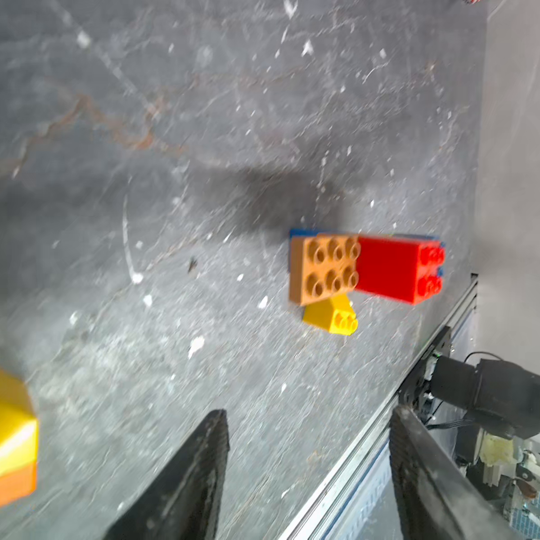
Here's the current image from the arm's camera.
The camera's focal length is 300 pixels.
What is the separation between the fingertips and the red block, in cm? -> 9.6 centimeters.
